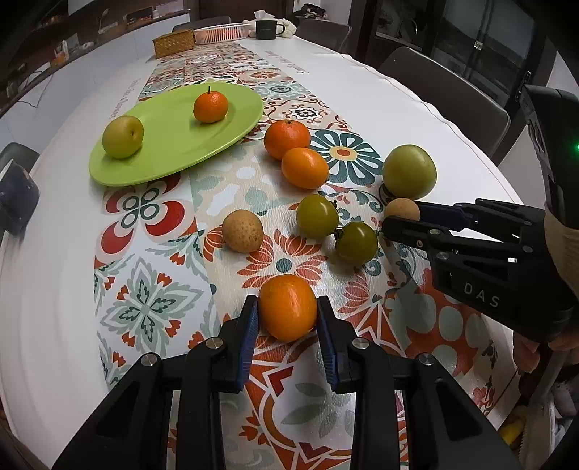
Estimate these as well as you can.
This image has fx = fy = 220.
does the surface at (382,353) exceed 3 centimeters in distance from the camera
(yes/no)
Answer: yes
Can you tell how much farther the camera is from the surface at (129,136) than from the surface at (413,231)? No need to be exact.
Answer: roughly 3 centimeters
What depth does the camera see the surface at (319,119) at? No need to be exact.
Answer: roughly 24 centimeters
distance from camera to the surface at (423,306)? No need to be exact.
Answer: roughly 13 centimeters
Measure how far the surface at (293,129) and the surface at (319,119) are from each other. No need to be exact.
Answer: roughly 10 centimeters
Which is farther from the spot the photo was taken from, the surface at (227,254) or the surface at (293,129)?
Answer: the surface at (293,129)
